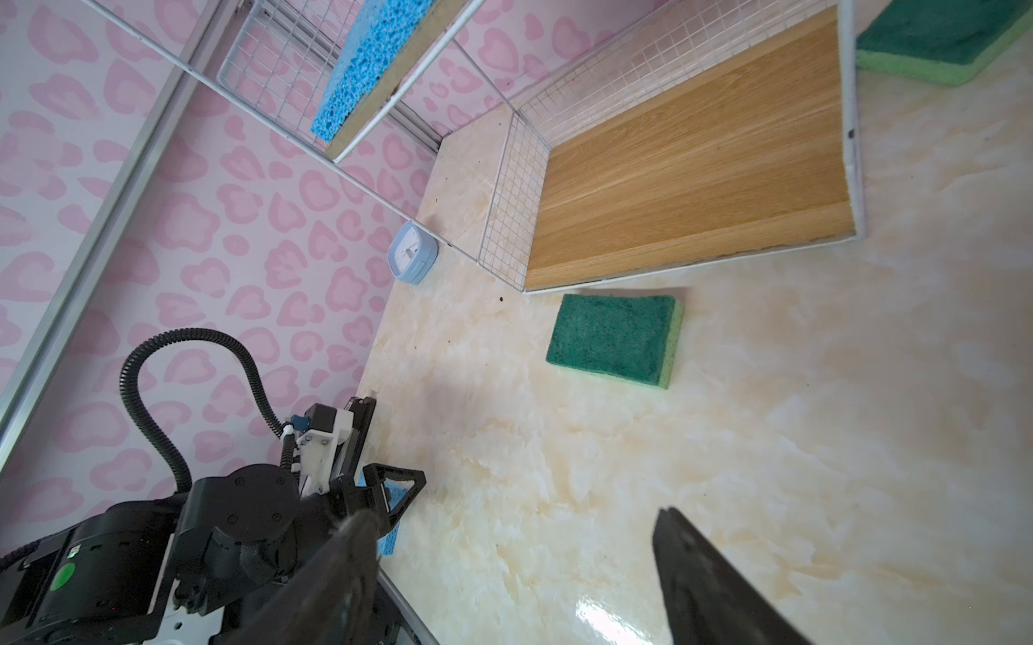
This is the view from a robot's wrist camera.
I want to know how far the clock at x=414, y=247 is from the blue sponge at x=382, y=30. About 465 millimetres
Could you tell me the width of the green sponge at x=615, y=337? About 66 millimetres
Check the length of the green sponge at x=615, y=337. About 116 millimetres
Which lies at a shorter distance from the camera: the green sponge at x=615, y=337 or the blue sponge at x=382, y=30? The blue sponge
